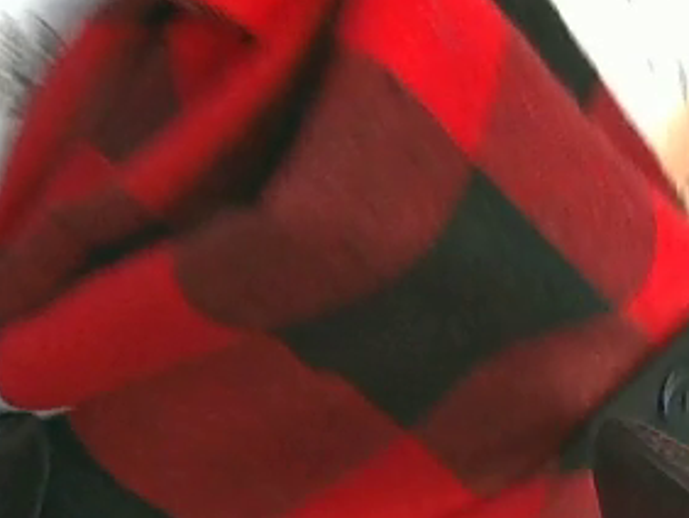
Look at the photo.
### How far away from the viewer does the spot at [382, 81] sit (cm)?
11.5 cm.

### the depth at the spot at [328, 28] (cm)?
Its depth is about 11.7 cm.

### Which is nearer to the camera, would you say: the spot at [360, 438] or the spot at [353, 25]?
The spot at [353, 25] is closer to the camera.

### Distance between the spot at [353, 25] and the spot at [382, 81] please
Report lengths in cm.
Around 0.7 cm, point to point.

### Which one is deeper in the image, the spot at [357, 436] or the spot at [282, 240]?
The spot at [357, 436] is the more distant one.

### distance camera the spot at [448, 208]
Report lengths in cm.
Maybe 12.2 cm.

### What's the spatial distance between the spot at [360, 438] and the spot at [448, 208] (cm)?
I'd say 3.9 cm.

